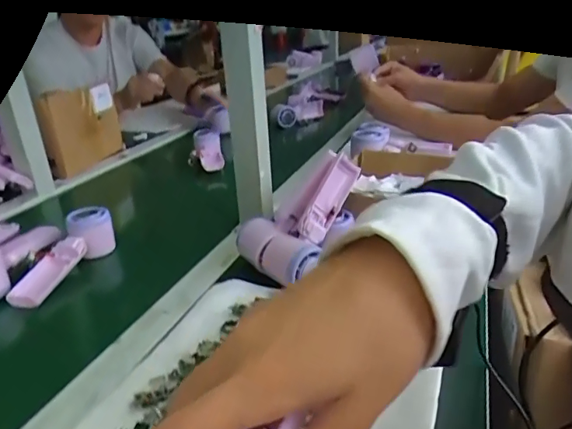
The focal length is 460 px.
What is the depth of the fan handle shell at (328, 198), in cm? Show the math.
Endpoints: (349, 159), (305, 239)
Real span ≈ 10.7 cm
Span in the image = √((349 - 305)² + (239 - 159)²) = 91 px
Depth = focal length × real span / span in the image = 460 × 10.7 / 91 = 54.1 cm
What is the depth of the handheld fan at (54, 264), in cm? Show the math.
Endpoints: (5, 296), (111, 218)
Real span ≈ 16.6 cm
Span in the image = √((111 - 5)² + (296 - 218)²) = 132 px
Depth = focal length × real span / span in the image = 460 × 16.6 / 132 = 57.8 cm
